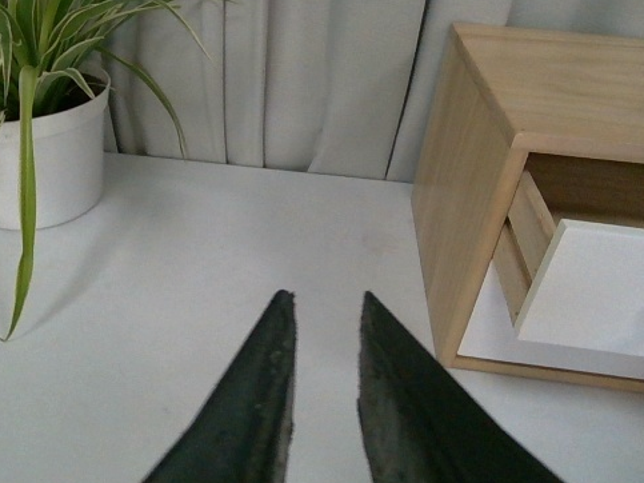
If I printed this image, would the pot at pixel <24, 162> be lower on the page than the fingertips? No
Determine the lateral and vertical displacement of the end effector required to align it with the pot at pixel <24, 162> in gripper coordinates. Left 19.6 cm, down 10.2 cm
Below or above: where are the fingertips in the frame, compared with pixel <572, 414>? Above
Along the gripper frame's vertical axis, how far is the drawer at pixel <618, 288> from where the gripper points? Down 10.0 cm
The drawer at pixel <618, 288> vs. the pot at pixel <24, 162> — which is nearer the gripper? The drawer
